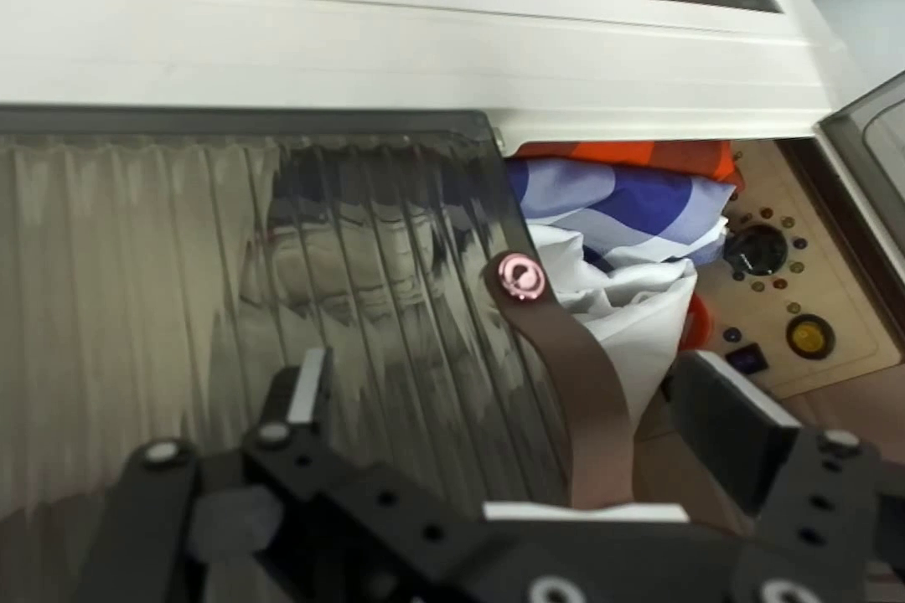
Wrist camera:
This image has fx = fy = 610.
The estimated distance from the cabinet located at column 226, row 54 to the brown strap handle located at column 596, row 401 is 6 inches.
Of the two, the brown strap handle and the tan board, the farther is the tan board.
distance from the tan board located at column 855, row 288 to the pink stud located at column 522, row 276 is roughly 8 inches
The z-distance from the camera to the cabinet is 7 inches.
